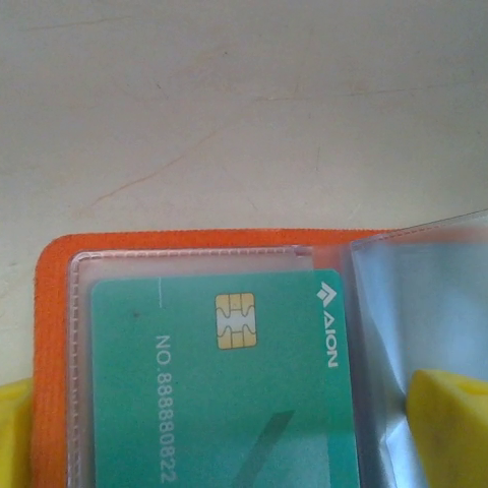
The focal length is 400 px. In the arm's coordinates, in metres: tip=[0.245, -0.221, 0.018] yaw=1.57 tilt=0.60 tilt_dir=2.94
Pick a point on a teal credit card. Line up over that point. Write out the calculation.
Teal credit card: pixel (223, 380)
Where the gripper would land: (237, 392)
Gap right in the image ≈ -0.005 m
Gap up in the image ≈ 0.006 m
Image right, in the arm's axes = (cos(yaw), sin(yaw)) = (cos(1.57), sin(1.57)) = (0.001, 1.000)
Image up, in the arm's axes = (-sin(yaw), cos(yaw)) = (-1.000, 0.001)
Move = gap right × image right + gap up × image up = -0.005 × (0.001, 1.000) + 0.006 × (-1.000, 0.001) = (-0.006, -0.005) m
Goal = tip + move = (0.245, -0.221) + (-0.006, -0.005) = (0.239, -0.226) m
Distance to move = √((-0.006)² + (-0.005)²) = 0.008 m
Lined up to begin with (within 0.02 m)? 0.008 < 0.02, so yes
